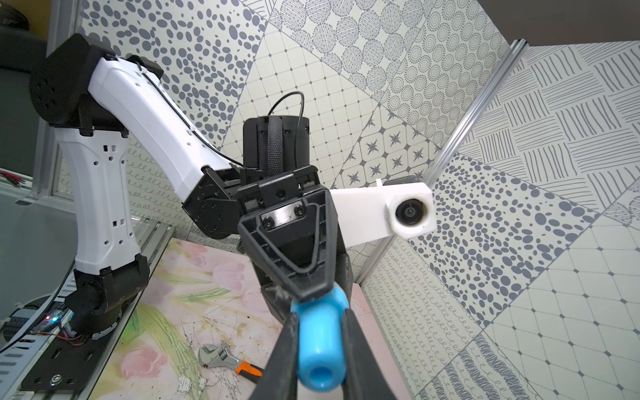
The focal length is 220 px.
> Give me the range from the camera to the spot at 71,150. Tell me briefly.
Somewhere near 284 millimeters.
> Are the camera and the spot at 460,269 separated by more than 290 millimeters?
Yes
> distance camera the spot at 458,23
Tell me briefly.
Somewhere near 616 millimeters.
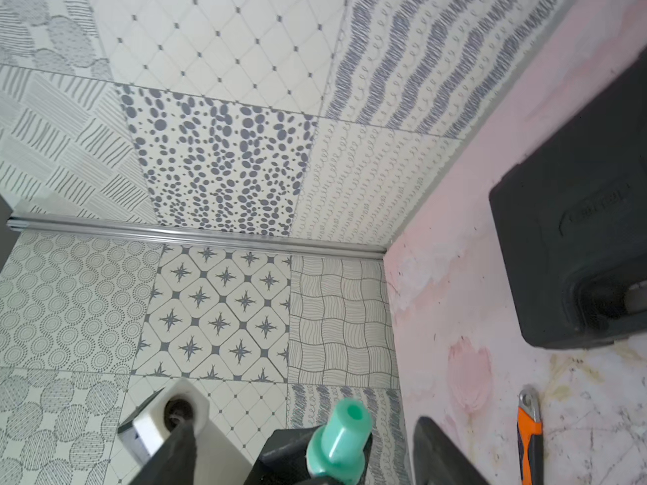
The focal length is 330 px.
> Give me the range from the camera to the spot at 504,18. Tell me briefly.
Somewhere near 470 millimeters.
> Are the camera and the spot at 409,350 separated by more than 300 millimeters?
Yes
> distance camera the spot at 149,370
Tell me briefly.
Somewhere near 684 millimeters.
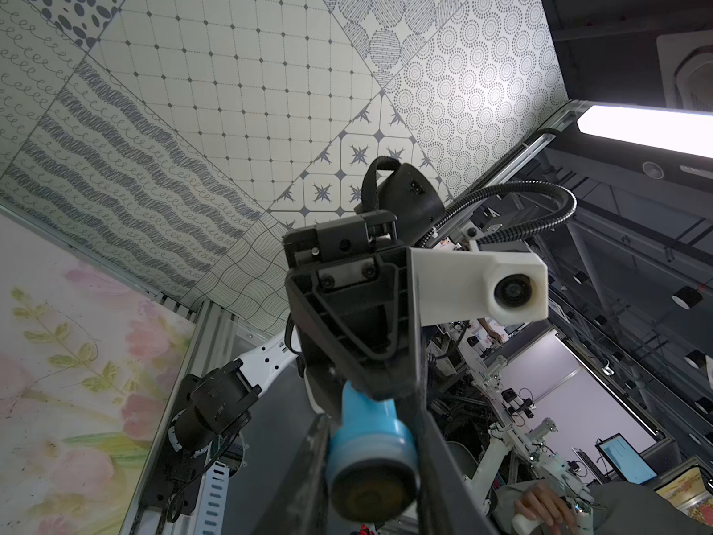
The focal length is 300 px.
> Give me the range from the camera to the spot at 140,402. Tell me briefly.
Somewhere near 488 millimeters.
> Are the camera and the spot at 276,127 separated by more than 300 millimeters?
Yes
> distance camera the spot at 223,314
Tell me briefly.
Somewhere near 758 millimeters.
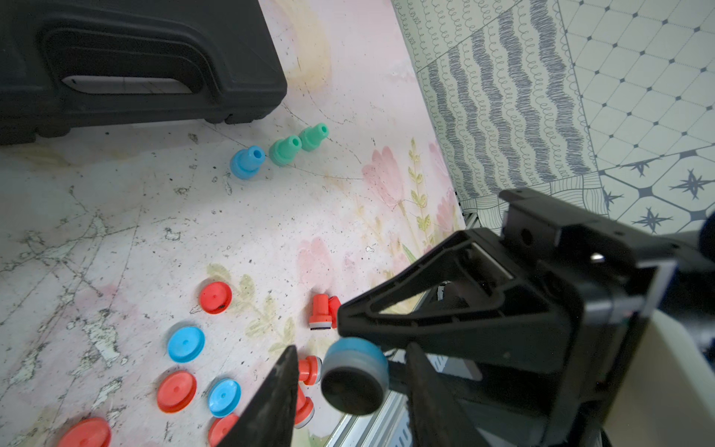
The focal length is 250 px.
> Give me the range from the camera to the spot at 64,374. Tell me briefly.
Somewhere near 165 millimeters.
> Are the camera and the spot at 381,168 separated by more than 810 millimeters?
No
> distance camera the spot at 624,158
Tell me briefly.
Somewhere near 489 millimeters.
